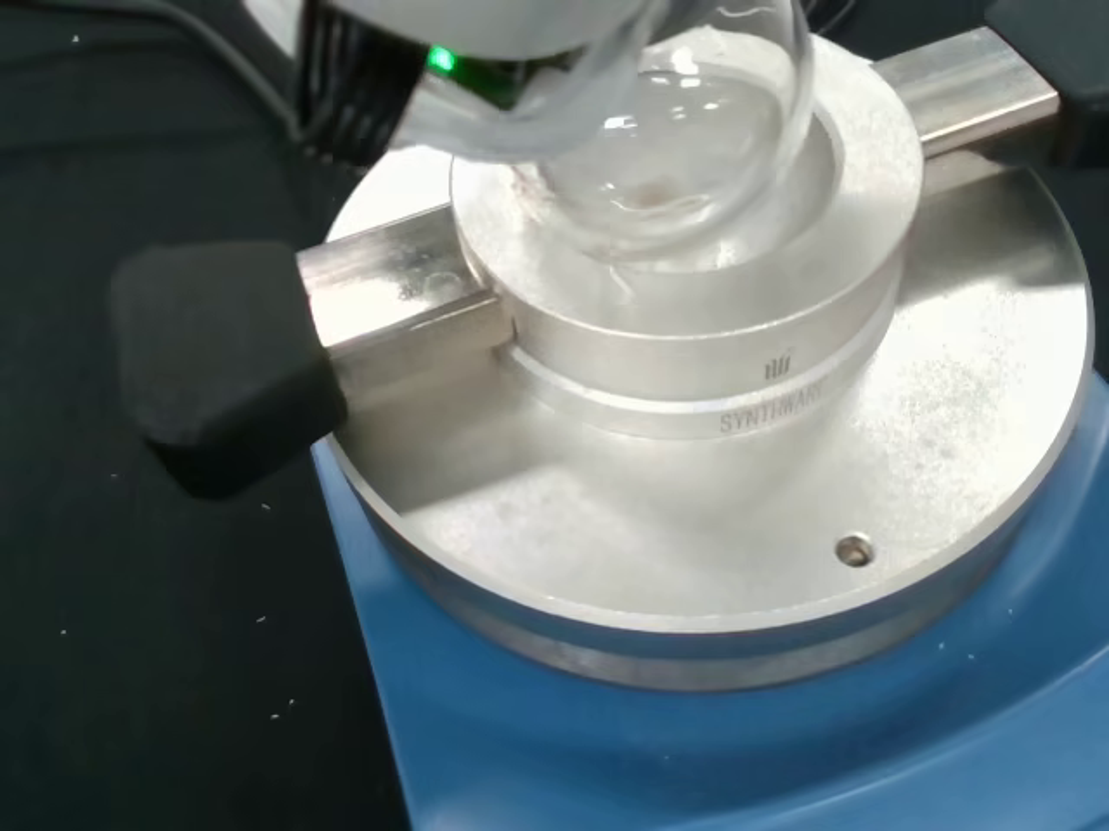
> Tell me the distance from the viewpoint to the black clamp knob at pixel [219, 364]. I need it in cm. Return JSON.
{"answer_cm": 16.3}
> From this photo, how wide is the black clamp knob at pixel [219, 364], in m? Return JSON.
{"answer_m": 0.030}
